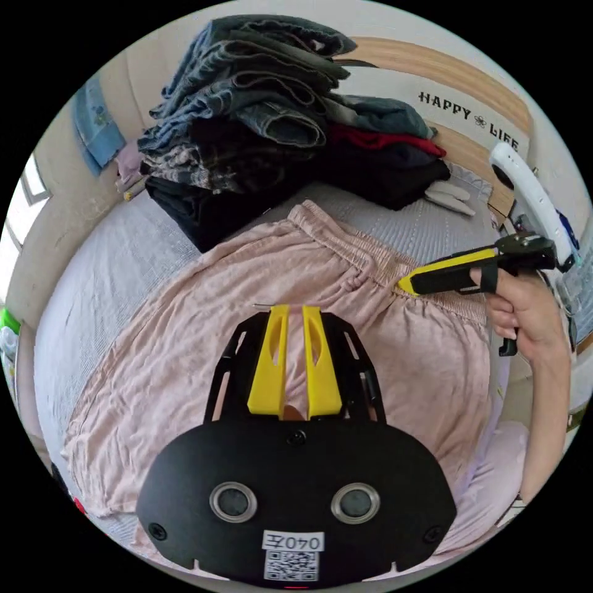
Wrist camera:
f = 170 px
Query: Now determine: pixel (302, 368) or pixel (260, 265), which is farther from the camera? Answer in a sentence.
Result: That would be pixel (260, 265).
Query: depth of pixel (195, 243) relative to pixel (429, 392), how much more
Answer in a sentence.
Result: Pixel (195, 243) is farther by 136 millimeters.
Query: Need depth of pixel (299, 296) from the camera. Answer in a sentence.
Result: That's 205 millimeters.
Query: Work out how much farther pixel (411, 230) lies from the camera than pixel (206, 342) does. Tell me briefly.
Result: Close to 81 millimeters.
